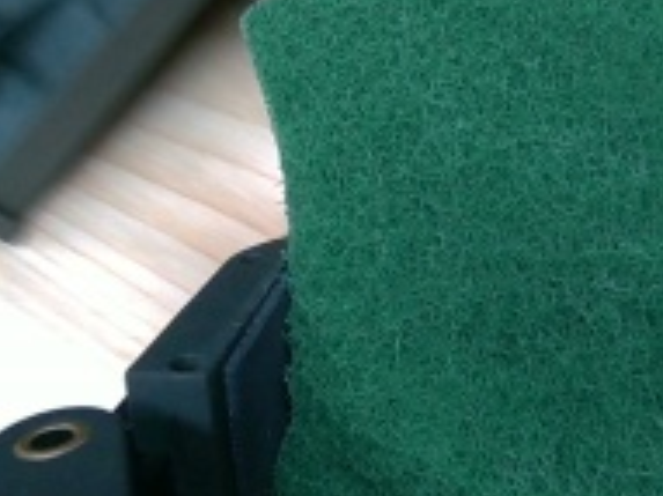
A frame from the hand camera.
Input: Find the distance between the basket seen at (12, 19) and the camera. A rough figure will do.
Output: 0.16 metres.
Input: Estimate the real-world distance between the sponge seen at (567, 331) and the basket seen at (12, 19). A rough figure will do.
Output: 0.13 metres.
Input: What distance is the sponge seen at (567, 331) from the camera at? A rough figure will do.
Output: 0.07 metres.
